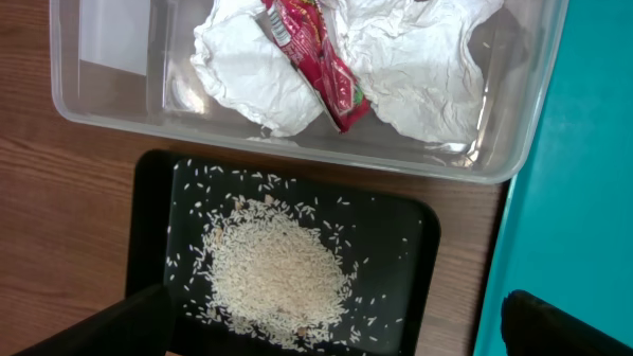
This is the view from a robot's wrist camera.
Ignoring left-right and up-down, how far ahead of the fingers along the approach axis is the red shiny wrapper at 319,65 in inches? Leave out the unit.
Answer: 8.2
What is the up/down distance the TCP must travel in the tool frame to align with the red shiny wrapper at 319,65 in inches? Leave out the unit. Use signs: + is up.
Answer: 1.4
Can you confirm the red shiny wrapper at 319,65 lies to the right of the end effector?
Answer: No.
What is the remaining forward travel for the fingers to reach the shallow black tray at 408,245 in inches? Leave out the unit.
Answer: 6.9
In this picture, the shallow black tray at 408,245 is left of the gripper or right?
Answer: right
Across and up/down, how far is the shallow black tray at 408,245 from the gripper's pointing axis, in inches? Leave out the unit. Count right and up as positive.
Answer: 2.4, -4.3
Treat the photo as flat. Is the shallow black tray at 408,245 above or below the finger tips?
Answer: Above.
